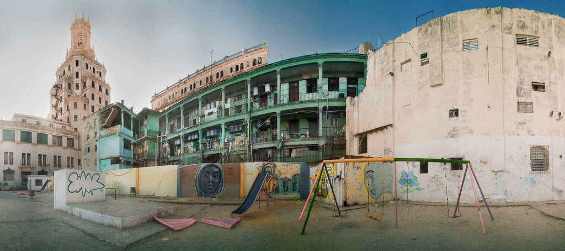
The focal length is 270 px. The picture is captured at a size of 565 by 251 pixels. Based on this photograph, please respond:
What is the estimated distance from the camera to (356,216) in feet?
33.1

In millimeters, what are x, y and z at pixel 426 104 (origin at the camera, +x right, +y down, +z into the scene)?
(7736, -1139, 14516)

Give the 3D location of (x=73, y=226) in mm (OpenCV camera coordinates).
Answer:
(-6586, 3185, 8516)

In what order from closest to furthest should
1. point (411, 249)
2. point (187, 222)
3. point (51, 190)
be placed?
point (411, 249) < point (187, 222) < point (51, 190)

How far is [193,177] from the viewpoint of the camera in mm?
17281

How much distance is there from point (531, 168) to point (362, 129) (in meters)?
8.83

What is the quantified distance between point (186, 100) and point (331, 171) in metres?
24.8

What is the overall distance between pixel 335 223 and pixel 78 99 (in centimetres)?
6886

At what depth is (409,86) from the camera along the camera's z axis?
15438mm

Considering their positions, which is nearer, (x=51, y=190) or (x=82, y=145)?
(x=51, y=190)

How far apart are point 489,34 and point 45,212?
71.7 feet

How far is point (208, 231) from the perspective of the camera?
805 centimetres

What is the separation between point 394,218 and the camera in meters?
9.64

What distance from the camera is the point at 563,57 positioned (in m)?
14.0

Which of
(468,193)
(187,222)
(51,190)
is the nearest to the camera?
(187,222)

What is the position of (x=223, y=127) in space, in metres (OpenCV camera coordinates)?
(-6.07, 0.26, 27.95)

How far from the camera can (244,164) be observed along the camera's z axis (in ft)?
54.6

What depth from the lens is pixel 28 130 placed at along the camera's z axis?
47812 mm

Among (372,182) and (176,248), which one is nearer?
(176,248)

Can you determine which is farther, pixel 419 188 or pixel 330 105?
pixel 330 105

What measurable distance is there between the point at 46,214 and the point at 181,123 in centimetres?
2507

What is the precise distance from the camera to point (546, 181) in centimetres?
1292

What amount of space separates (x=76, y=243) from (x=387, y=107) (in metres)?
15.7
